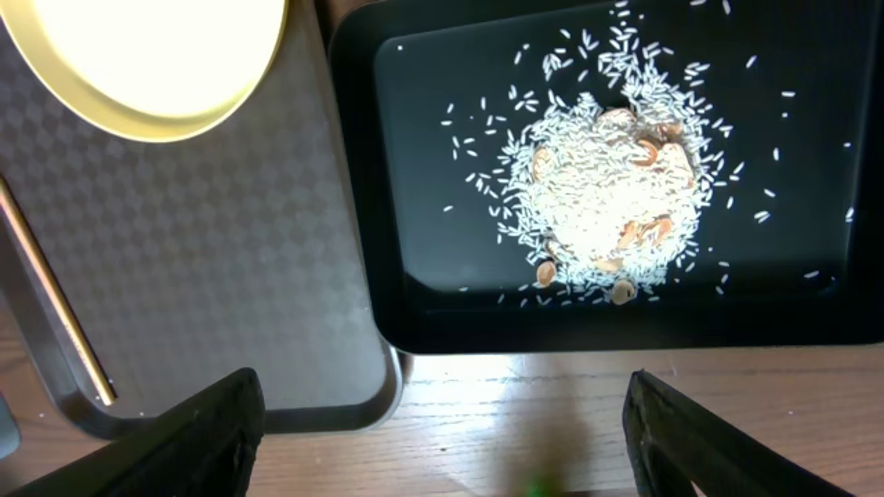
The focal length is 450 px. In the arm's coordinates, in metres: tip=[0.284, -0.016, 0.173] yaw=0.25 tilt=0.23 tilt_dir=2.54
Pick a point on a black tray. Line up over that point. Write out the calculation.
Black tray: pixel (421, 50)
Spot straight below the gripper: (486, 228)
Gap right in the picture ≈ -0.038 m
Gap up in the picture ≈ 0.101 m
Picture right, in the arm's axes = (cos(yaw), sin(yaw)) = (cos(0.25), sin(0.25)) = (0.969, 0.247)
Picture up, in the arm's axes = (-sin(yaw), cos(yaw)) = (-0.247, 0.969)
Move = gap right · picture right + gap up · picture up = -0.038 · (0.969, 0.247) + 0.101 · (-0.247, 0.969) = (-0.062, 0.088) m
New position = tip + move = (0.284, -0.016) + (-0.062, 0.088) = (0.222, 0.072) m
Distance to move = √((-0.062)² + 0.088²) = 0.108 m
Lined up before the move (within 0.02 m)? 0.108 ≥ 0.02, so no
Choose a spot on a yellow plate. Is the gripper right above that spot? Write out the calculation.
Yellow plate: pixel (152, 64)
Spot straight below the gripper: (486, 228)
Gap right in the picture ≈ -0.211 m
Gap up in the picture ≈ 0.097 m
Picture right, in the arm's axes = (cos(yaw), sin(yaw)) = (cos(0.25), sin(0.25)) = (0.969, 0.247)
Picture up, in the arm's axes = (-sin(yaw), cos(yaw)) = (-0.247, 0.969)
Move = gap right · picture right + gap up · picture up = -0.211 · (0.969, 0.247) + 0.097 · (-0.247, 0.969) = (-0.228, 0.042) m
New position = tip + move = (0.284, -0.016) + (-0.228, 0.042) = (0.056, 0.026) m
Distance to move = √((-0.228)² + 0.042²) = 0.232 m
Lined up (within 0.02 m)? 0.232 ≥ 0.02, so no
